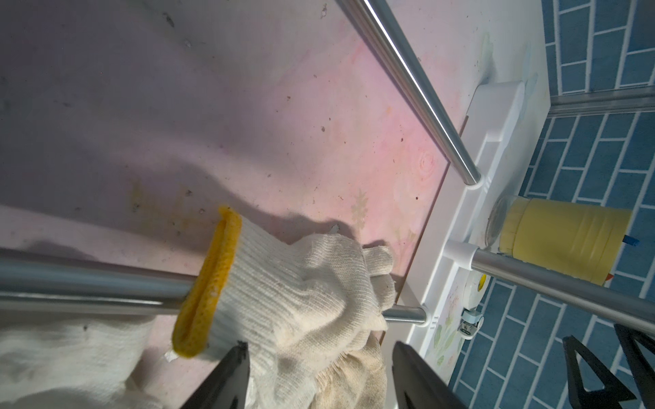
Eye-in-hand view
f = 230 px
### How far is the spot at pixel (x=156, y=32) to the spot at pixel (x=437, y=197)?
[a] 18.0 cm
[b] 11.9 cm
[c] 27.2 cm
[c] 27.2 cm

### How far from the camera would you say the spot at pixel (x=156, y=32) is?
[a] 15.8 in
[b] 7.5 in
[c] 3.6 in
[c] 3.6 in

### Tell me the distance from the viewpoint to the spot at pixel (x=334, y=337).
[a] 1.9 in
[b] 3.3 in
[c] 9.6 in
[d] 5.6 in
[d] 5.6 in

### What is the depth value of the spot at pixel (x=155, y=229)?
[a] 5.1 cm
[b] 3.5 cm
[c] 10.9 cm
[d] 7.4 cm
[c] 10.9 cm

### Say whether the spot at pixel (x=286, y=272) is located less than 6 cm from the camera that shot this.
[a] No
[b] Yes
[a] No

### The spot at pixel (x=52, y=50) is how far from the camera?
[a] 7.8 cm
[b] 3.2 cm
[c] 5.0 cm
[a] 7.8 cm

